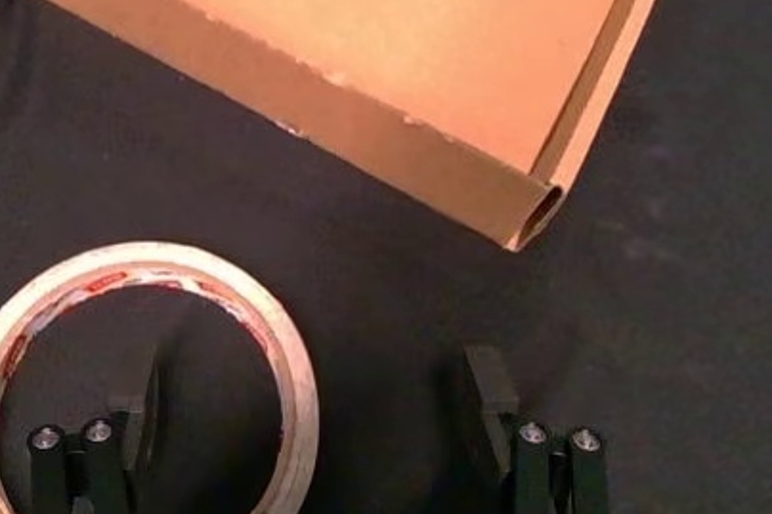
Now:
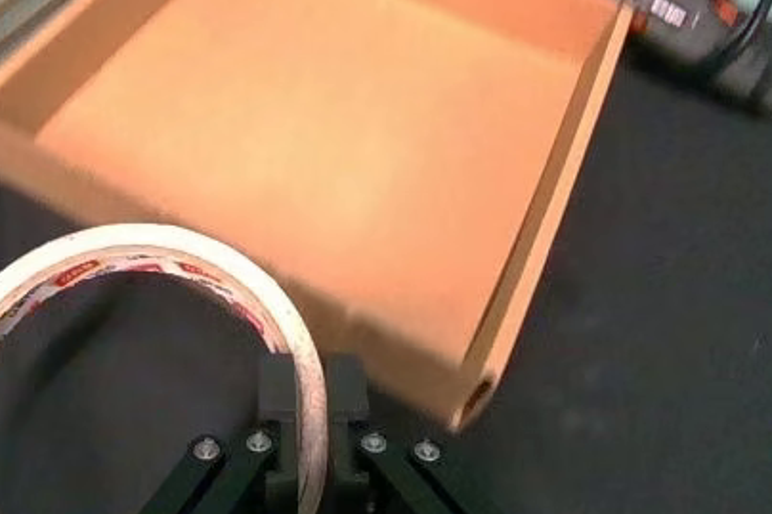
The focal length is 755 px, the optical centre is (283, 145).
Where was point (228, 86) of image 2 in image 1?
out of view
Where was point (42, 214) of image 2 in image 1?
[76, 31]
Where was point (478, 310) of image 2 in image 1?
[539, 137]
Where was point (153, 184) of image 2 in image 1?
[195, 1]
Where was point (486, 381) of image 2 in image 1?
[553, 192]
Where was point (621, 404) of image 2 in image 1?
[688, 234]
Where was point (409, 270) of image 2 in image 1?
[466, 95]
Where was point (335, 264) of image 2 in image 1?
[387, 86]
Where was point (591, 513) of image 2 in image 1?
[652, 336]
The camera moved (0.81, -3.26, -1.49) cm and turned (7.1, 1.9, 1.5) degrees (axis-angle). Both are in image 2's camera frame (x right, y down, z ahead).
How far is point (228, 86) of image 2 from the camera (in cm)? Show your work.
In image 1: out of view, so can't triangulate
Estimated depth ≈ 33.2 cm
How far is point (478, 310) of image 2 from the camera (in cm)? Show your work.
In image 1: (539, 137)
Lens distortion: small
Without the rotation = (539, 137) rotated by (-7.1, -1.9, -1.5) degrees = (514, 224)
Disparity in y = 224 - 310 = -86 px
Pixels from centre = 224 - 145 = 79 px
Depth = (focal length * move down - pixels from centre * move ahead) / disparity = (755 * (-3.26) - 79 * (-1.49)) / (-86) = (-2461.3 - (-117.71)) / (-86) = -2343.59 / (-86) = 27.3 cm
